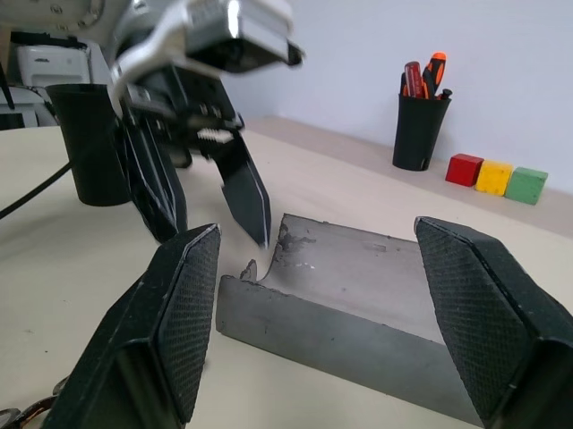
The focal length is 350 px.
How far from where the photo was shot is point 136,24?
208 millimetres

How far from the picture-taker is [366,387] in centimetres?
19.1

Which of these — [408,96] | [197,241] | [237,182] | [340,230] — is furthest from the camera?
[408,96]

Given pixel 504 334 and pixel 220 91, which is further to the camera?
pixel 220 91

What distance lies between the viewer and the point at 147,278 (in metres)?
0.07

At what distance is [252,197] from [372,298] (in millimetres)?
118

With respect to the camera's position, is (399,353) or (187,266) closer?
(187,266)

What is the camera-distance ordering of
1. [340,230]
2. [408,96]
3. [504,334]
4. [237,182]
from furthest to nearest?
[408,96], [340,230], [237,182], [504,334]

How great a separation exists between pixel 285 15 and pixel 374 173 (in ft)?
1.42

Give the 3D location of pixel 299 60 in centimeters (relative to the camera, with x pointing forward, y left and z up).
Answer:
(20.2, -0.8, 8.8)

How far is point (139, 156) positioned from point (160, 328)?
5.06 inches

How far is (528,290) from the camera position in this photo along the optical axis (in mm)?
64

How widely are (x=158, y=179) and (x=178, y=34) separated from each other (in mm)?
73

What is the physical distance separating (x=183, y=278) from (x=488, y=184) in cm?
57.8

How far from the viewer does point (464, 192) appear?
52.8 centimetres

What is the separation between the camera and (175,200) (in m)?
0.16

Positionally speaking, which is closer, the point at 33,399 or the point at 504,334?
the point at 504,334

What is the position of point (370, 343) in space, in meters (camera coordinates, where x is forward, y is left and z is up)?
(0.189, -0.046, -0.070)

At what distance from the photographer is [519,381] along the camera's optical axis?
60 mm

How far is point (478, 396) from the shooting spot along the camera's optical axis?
7.0 centimetres

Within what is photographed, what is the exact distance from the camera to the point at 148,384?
6.0cm

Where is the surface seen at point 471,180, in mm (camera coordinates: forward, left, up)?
(558, -294, 51)

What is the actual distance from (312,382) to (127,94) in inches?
6.99
